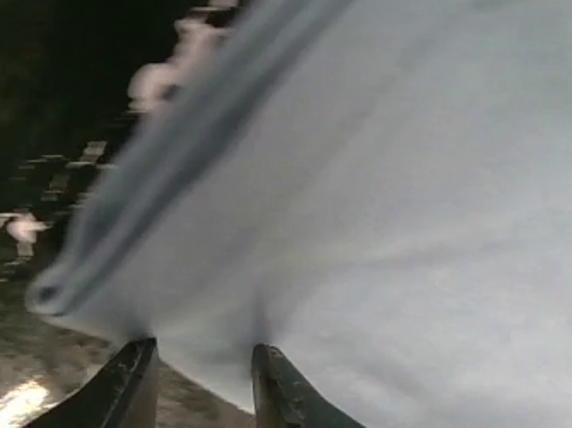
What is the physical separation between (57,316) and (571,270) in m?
0.121

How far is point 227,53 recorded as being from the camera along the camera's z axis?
115mm

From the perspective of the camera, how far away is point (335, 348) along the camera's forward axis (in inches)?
6.39

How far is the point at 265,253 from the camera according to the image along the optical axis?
140mm

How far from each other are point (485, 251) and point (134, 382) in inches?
3.40

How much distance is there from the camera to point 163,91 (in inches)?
4.54

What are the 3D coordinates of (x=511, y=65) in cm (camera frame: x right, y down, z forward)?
(4.1, -2.7, 13.0)

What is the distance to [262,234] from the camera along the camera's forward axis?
0.449ft

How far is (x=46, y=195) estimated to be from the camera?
0.120m

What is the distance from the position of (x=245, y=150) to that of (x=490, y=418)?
11.9cm

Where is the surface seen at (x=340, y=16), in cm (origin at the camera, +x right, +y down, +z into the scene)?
(0.9, -3.3, 11.6)

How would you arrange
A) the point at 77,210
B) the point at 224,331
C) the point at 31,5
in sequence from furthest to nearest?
the point at 224,331, the point at 77,210, the point at 31,5

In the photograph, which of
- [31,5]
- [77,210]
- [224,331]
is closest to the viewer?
[31,5]

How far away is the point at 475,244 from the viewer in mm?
154

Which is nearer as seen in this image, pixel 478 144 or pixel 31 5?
pixel 31 5

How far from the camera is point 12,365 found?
141 millimetres

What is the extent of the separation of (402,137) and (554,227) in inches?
1.94

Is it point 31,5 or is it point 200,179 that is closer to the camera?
point 31,5

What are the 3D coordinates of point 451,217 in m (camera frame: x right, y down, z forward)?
(0.035, 0.001, 0.147)

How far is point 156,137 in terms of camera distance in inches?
4.70

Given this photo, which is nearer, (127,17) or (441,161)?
(127,17)

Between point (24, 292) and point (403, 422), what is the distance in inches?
4.30

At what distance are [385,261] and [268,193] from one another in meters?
0.034
